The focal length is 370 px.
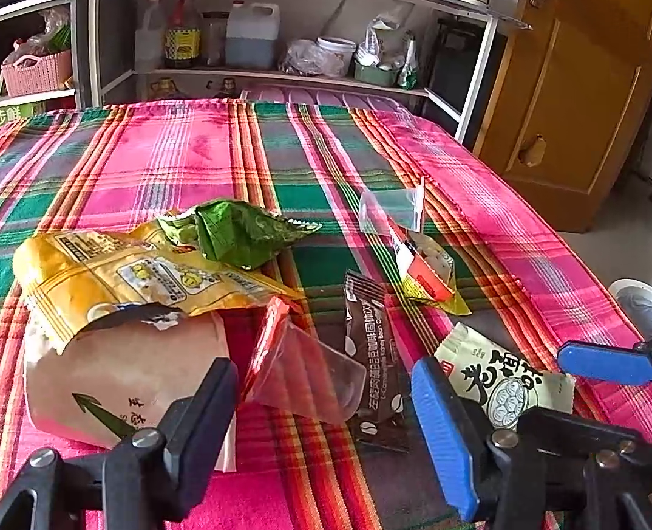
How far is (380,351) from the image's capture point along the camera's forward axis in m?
0.165

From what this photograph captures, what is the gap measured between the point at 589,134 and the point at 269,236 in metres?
1.424

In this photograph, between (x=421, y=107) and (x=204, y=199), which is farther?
(x=421, y=107)

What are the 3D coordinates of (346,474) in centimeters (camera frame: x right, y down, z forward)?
(0.8, 7.9, 12.5)

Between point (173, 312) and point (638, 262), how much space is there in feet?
6.728

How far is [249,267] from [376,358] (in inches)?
3.13

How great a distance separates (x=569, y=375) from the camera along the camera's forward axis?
0.163 meters

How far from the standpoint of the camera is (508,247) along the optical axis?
0.263 meters

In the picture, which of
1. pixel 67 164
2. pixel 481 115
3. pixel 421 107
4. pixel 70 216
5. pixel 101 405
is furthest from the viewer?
pixel 421 107

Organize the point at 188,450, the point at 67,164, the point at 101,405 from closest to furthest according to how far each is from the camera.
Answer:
1. the point at 188,450
2. the point at 101,405
3. the point at 67,164

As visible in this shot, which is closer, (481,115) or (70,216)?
(70,216)

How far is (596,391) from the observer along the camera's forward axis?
0.165 m

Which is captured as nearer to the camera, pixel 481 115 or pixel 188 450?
pixel 188 450

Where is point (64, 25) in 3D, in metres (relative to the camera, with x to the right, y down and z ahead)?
(-0.654, -0.602, 0.617)

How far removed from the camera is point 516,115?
3.312 feet

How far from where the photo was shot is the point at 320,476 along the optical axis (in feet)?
0.406

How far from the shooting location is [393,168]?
32.4 centimetres

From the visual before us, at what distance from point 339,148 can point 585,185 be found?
1398 millimetres

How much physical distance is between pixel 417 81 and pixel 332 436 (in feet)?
4.232

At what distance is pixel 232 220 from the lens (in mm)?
184

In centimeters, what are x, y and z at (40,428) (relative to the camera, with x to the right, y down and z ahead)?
(-10.3, 5.9, 9.6)

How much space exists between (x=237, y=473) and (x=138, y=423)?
1.57 inches

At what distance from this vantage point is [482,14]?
73.9 centimetres
